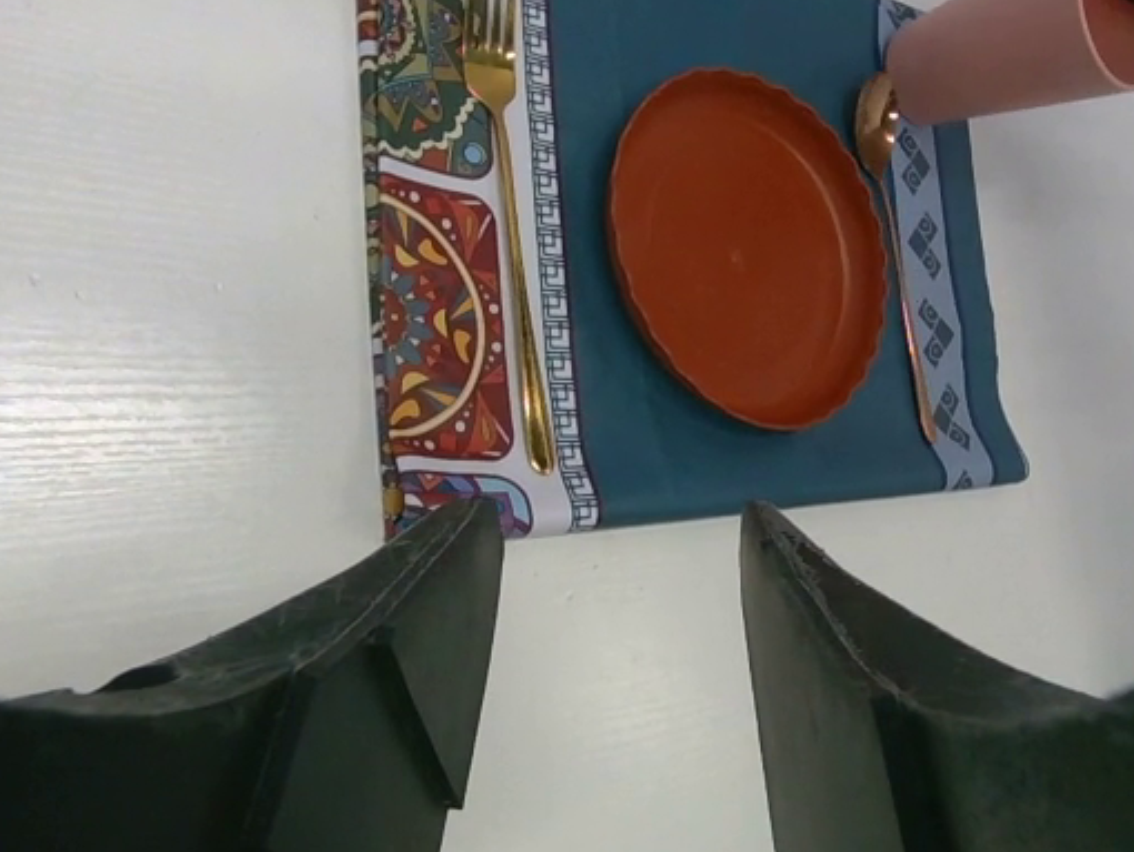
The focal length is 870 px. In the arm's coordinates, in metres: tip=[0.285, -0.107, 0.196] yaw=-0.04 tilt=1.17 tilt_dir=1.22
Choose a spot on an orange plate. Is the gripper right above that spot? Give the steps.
Orange plate: at (750, 254)
Where the gripper would land: (321, 539)
Offset right in the image ~ 0.196 m
Offset up in the image ~ 0.146 m
Image right, in the arm's axes = (cos(yaw), sin(yaw)) = (cos(-0.04), sin(-0.04)) = (0.999, -0.040)
Image up, in the arm's axes = (-sin(yaw), cos(yaw)) = (0.040, 0.999)
Move = offset right * image right + offset up * image up = 0.196 * (0.999, -0.040) + 0.146 * (0.040, 0.999) = (0.202, 0.138) m
New position = tip + move = (0.285, -0.107) + (0.202, 0.138) = (0.487, 0.031) m
Length of the move = sqrt(0.202**2 + 0.138**2) = 0.245 m
Lined up (within 0.02 m)? 0.245 >= 0.02, so no
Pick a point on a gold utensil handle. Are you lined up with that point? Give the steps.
Gold utensil handle: at (536, 421)
Where the gripper would land: (321, 539)
Offset right in the image ~ 0.079 m
Offset up in the image ~ 0.049 m
Image right, in the arm's axes = (cos(yaw), sin(yaw)) = (cos(-0.04), sin(-0.04)) = (0.999, -0.040)
Image up, in the arm's axes = (-sin(yaw), cos(yaw)) = (0.040, 0.999)
Move = offset right * image right + offset up * image up = 0.079 * (0.999, -0.040) + 0.049 * (0.040, 0.999) = (0.081, 0.046) m
New position = tip + move = (0.285, -0.107) + (0.081, 0.046) = (0.366, -0.061) m
Length of the move = sqrt(0.081**2 + 0.046**2) = 0.093 m
Lined up (within 0.02 m)? 0.093 >= 0.02, so no
